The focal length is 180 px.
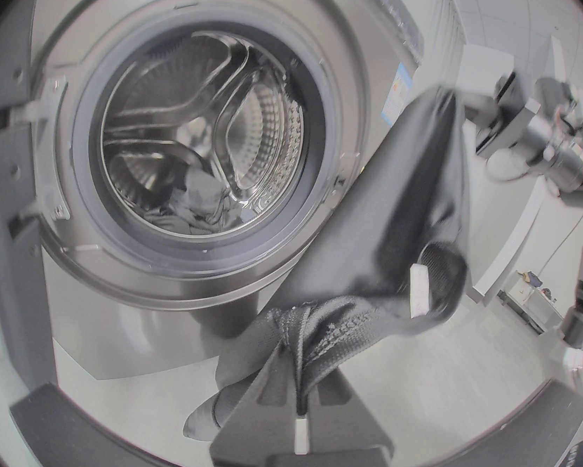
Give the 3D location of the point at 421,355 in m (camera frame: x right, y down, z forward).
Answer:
(0.535, 0.501, 0.552)

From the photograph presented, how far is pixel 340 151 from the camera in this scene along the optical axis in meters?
0.275

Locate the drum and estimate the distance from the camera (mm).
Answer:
(198,139), 384 mm

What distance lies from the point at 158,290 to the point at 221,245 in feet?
0.403

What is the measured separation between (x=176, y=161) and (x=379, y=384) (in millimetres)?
848

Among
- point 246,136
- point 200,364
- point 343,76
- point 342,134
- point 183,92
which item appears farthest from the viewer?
point 246,136

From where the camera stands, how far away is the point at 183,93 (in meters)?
0.305

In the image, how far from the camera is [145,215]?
0.268 m

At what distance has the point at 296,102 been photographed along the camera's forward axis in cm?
24.2

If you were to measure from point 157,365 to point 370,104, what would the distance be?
65.2 cm

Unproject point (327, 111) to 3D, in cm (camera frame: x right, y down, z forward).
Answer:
(4.8, -16.5, 21.8)

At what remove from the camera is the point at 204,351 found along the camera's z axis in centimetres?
34.7

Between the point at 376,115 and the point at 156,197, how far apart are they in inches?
17.03

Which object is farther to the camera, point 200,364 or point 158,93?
point 200,364

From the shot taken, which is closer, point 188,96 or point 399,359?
point 188,96

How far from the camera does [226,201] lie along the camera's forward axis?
40.8cm

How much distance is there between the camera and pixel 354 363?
484 mm

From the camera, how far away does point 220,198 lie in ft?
1.233
